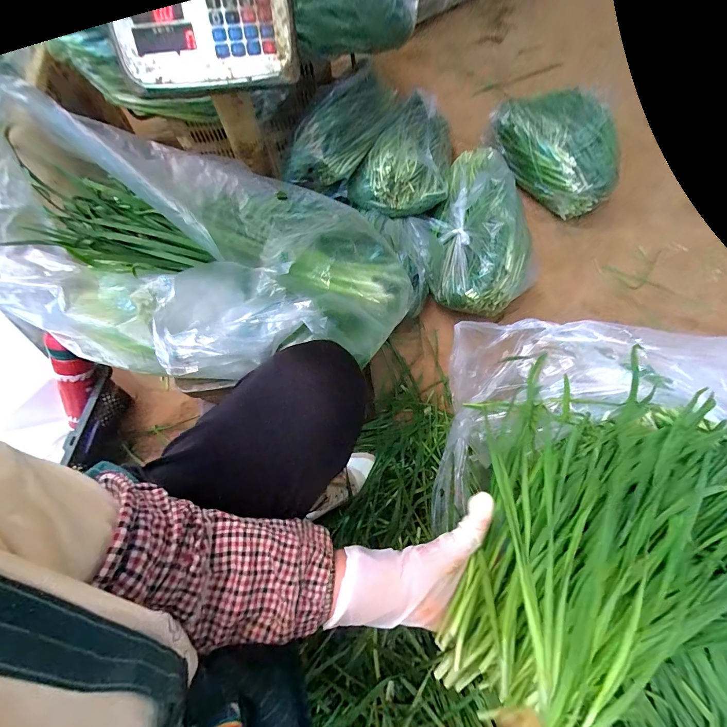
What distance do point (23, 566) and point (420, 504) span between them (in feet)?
1.881

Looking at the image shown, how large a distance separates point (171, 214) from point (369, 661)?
65.5 cm

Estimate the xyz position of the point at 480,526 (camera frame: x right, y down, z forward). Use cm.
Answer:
(10.7, 14.9, 31.0)

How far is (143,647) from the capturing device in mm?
198

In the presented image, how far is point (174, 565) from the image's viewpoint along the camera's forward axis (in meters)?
0.242

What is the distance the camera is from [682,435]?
14.12 inches

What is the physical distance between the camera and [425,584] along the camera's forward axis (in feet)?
1.001

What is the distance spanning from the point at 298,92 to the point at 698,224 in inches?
46.89

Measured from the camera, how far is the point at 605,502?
0.340 metres

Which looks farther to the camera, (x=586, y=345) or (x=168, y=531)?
(x=586, y=345)

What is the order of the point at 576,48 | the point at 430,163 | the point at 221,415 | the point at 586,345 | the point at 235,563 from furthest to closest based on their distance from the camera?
the point at 576,48
the point at 430,163
the point at 586,345
the point at 221,415
the point at 235,563

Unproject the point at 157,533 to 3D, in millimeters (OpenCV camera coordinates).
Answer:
(-144, 119, 237)

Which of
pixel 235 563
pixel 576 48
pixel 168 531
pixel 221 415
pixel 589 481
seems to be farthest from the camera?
pixel 576 48

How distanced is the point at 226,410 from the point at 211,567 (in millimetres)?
129

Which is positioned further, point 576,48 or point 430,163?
point 576,48

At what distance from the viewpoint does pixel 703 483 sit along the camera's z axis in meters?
0.351

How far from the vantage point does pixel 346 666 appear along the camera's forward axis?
0.474m

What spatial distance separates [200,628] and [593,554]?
338 millimetres

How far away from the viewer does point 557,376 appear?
20.12 inches

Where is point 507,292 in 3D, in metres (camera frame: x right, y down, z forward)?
(0.327, -0.162, 0.769)

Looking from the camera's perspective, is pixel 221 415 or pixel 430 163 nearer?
pixel 221 415

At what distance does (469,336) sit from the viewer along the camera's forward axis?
2.256 feet

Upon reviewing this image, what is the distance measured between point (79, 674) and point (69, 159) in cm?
62.8
